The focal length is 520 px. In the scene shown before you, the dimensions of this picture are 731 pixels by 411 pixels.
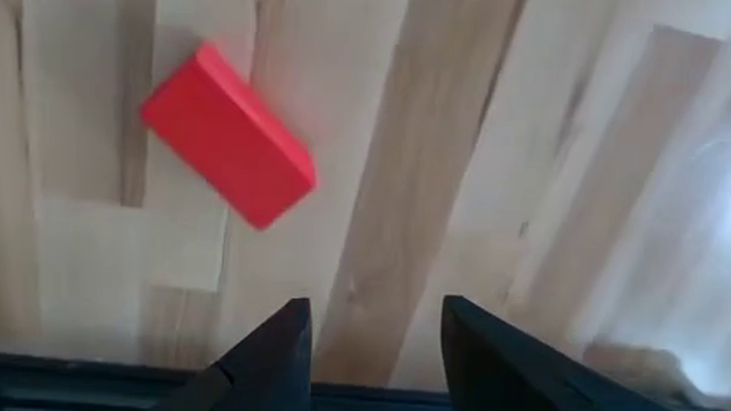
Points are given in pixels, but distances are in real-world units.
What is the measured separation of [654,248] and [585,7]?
130 millimetres

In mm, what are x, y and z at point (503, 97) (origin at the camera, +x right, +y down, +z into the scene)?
(56, -44, 215)

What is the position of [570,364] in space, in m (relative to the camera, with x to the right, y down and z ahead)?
(0.029, 0.023, 0.074)

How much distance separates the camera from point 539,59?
211 mm

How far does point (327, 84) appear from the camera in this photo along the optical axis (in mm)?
202

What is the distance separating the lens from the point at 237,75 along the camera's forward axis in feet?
0.63

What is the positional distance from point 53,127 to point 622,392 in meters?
0.21

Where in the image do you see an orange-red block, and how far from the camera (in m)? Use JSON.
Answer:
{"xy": [230, 138], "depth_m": 0.175}

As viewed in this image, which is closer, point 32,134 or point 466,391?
point 466,391

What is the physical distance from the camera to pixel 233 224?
0.22 m

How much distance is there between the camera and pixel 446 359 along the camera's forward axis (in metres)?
0.10

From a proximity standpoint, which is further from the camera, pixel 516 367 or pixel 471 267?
pixel 471 267

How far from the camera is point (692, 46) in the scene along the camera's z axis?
218 mm

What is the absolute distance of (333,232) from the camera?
0.23m

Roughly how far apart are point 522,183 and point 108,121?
0.578ft

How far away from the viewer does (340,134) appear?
21.2cm

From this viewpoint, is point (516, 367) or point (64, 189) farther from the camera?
point (64, 189)

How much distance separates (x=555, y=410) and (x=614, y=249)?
0.22 m
